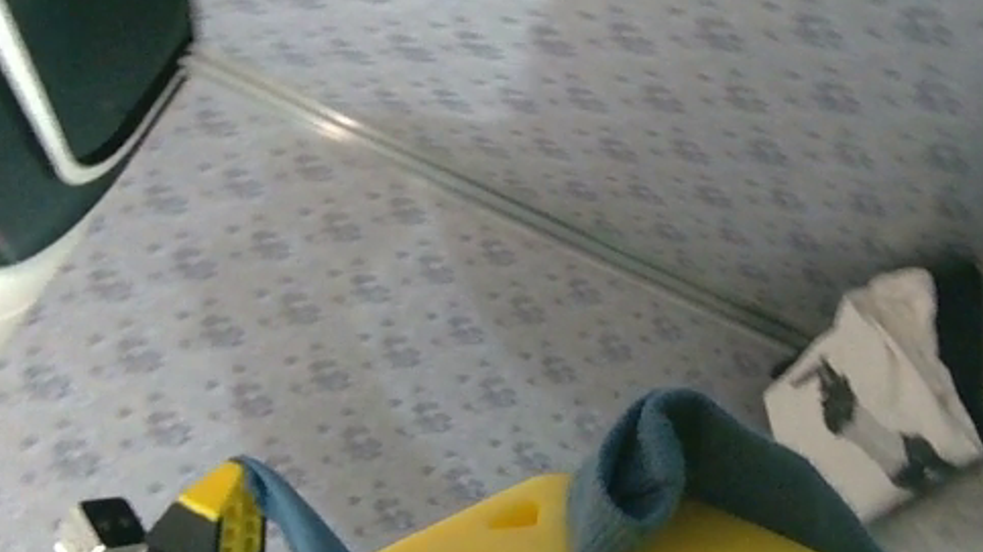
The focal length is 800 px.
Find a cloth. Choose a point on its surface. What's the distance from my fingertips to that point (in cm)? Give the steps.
Where the fingertips would meet: at (585, 513), depth ≈ 9.3 cm
Cloth: at (870, 406), depth ≈ 85.9 cm
Forward = object depth − fingertip depth = 85.9 − 9.3 = 76.6 cm
Right of the fingertips ≈ 31.7 cm
Down from the fingertips ≈ 17.4 cm
Total distance = √(forward² + right² + down²) = √(76.6² + 31.7² + 17.4²) = 84.7 cm
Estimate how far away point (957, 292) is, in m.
0.872
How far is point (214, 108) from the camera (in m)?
0.990
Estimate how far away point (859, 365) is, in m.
0.877
